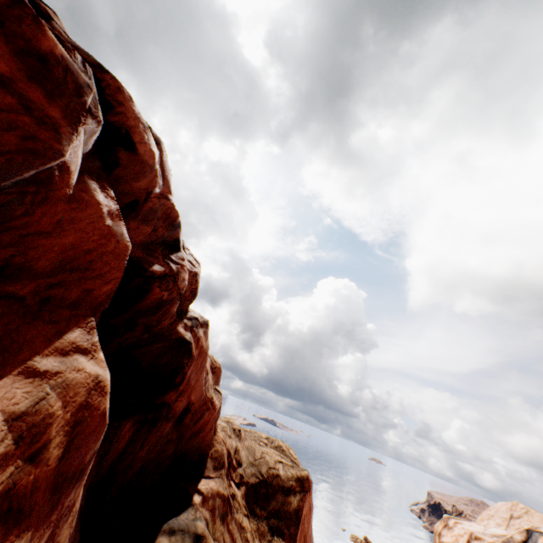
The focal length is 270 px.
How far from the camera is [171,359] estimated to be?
30.1ft

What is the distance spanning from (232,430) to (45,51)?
19800 mm

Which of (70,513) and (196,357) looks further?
(196,357)

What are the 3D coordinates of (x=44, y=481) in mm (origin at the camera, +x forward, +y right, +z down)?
(3512, -2936, 2716)

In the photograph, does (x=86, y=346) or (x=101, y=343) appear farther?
(x=101, y=343)

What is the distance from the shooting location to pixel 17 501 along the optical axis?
123 inches

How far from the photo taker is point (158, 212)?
8.58 metres

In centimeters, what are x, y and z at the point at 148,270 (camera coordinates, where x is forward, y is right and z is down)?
(821, -371, -4)

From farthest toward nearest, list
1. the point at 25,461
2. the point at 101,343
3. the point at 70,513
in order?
the point at 101,343 > the point at 70,513 > the point at 25,461

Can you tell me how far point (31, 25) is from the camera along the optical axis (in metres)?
2.28

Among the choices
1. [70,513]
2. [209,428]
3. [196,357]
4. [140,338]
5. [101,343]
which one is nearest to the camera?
[70,513]

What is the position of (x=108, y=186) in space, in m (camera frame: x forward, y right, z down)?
(5.36, -3.23, -1.68)

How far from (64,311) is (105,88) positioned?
4.57 m

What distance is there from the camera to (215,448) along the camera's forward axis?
13195 millimetres

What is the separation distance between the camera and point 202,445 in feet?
41.7

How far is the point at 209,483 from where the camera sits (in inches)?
432

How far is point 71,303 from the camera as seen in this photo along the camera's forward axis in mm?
5070

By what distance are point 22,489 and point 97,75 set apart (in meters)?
6.88

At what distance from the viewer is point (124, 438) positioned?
25.4ft

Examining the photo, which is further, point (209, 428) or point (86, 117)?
point (209, 428)

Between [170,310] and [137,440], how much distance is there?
404cm

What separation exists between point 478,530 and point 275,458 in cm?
2618

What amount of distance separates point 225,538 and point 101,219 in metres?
12.2
